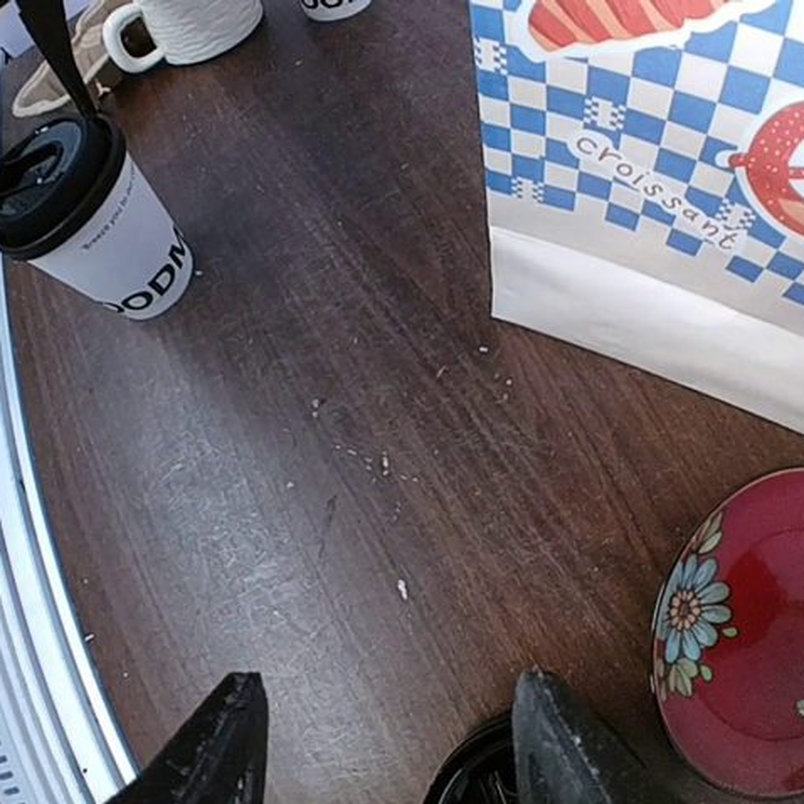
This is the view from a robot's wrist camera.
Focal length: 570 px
With the gripper as reference, the black lid @ <52, 180> sits to the left.
With respect to the gripper tips, the lateral displacement of the paper bag @ <698, 158> is 0.089 metres to the right.
The forward distance from the fingertips along the gripper's axis to the red flowered plate @ <781, 646> is 0.079 metres.
The forward distance from the fingertips along the gripper's axis to the paper bag @ <698, 158> is 0.089 metres.
In the tool frame, the up-or-down offset from the tool line to the black lid @ <52, 180> is 0.091 metres up.
The fingertips would draw even with the black lid @ <52, 180> after a forward move of 0.183 metres.
The up/down offset of the paper bag @ <698, 158> from the tool axis, in the gripper frame, is 0.095 metres up.
